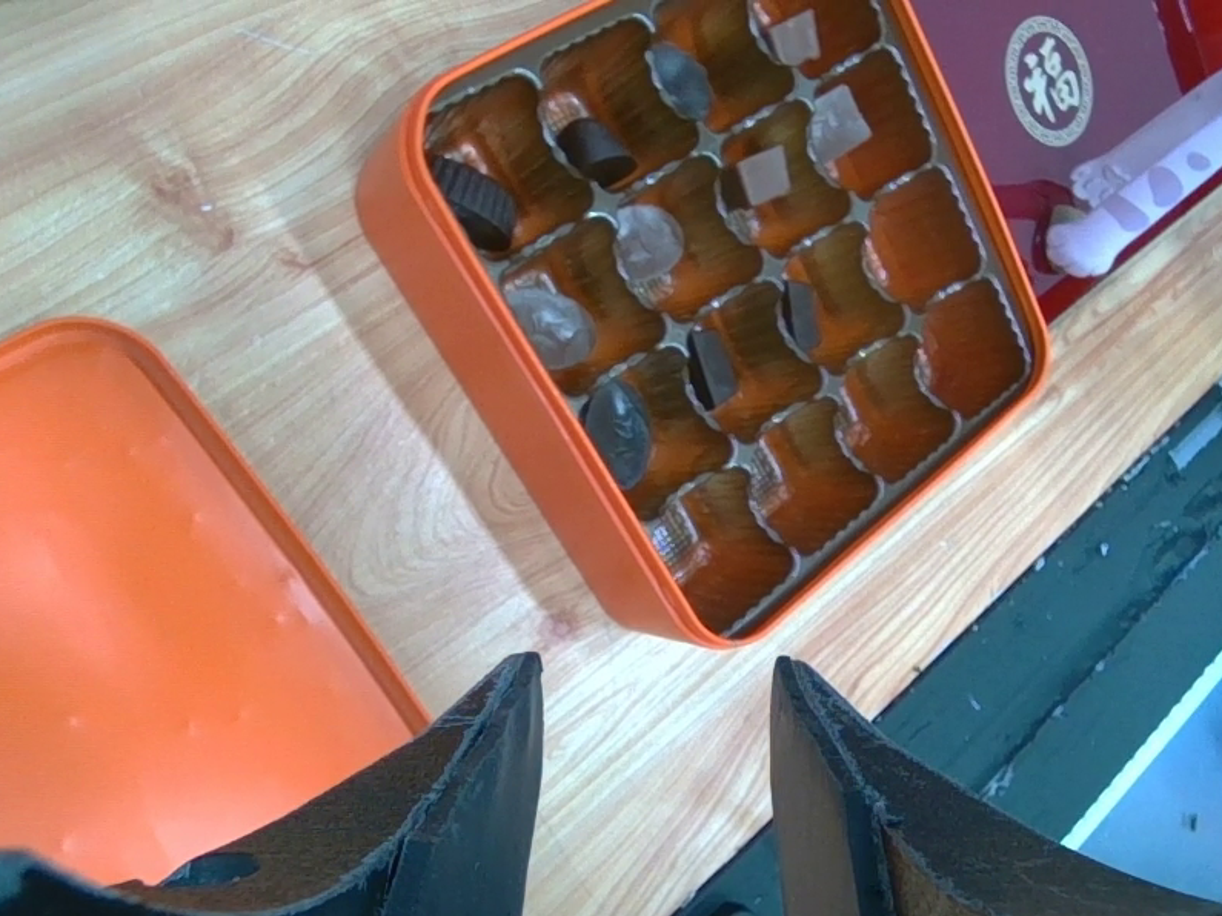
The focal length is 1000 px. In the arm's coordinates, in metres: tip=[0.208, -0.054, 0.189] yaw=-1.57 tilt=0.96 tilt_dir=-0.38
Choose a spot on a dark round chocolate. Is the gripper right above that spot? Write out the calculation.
Dark round chocolate: at (480, 189)
Spot straight below the gripper: (385, 614)
Error right in the picture ≈ 0.021 m
Error up in the picture ≈ 0.127 m
Picture right, in the arm's axes = (cos(yaw), sin(yaw)) = (cos(-1.57), sin(-1.57)) = (0.001, -1.000)
Picture up, in the arm's axes = (-sin(yaw), cos(yaw)) = (1.000, 0.001)
Move = error right × picture right + error up × picture up = 0.021 × (0.001, -1.000) + 0.127 × (1.000, 0.001) = (0.127, -0.021) m
Goal = tip + move = (0.208, -0.054) + (0.127, -0.021) = (0.335, -0.075) m
Distance to move = √(0.127² + (-0.021)²) = 0.129 m
Lined up (within 0.02 m)? 0.129 ≥ 0.02, so no
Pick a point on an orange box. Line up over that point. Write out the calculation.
Orange box: at (841, 328)
Spot straight below the gripper: (385, 614)
Error right in the picture ≈ 0.158 m
Error up in the picture ≈ 0.102 m
Picture right, in the arm's axes = (cos(yaw), sin(yaw)) = (cos(-1.57), sin(-1.57)) = (0.001, -1.000)
Picture up, in the arm's axes = (-sin(yaw), cos(yaw)) = (1.000, 0.001)
Move = error right × picture right + error up × picture up = 0.158 × (0.001, -1.000) + 0.102 × (1.000, 0.001) = (0.102, -0.158) m
Goal = tip + move = (0.208, -0.054) + (0.102, -0.158) = (0.310, -0.212) m
Distance to move = √(0.102² + (-0.158)²) = 0.188 m
Lined up before moving (within 0.02 m)? 0.188 ≥ 0.02, so no
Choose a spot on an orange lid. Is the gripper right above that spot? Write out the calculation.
Orange lid: at (22, 647)
Spot straight below the gripper: (385, 614)
Error right in the picture ≈ -0.097 m
Error up in the picture ≈ -0.007 m
Picture right, in the arm's axes = (cos(yaw), sin(yaw)) = (cos(-1.57), sin(-1.57)) = (0.001, -1.000)
Picture up, in the arm's axes = (-sin(yaw), cos(yaw)) = (1.000, 0.001)
Move = error right × picture right + error up × picture up = -0.097 × (0.001, -1.000) + (-0.007) × (1.000, 0.001) = (-0.007, 0.097) m
Goal = tip + move = (0.208, -0.054) + (-0.007, 0.097) = (0.201, 0.043) m
Distance to move = √((-0.007)² + 0.097²) = 0.097 m
Lined up (within 0.02 m)? 0.097 ≥ 0.02, so no
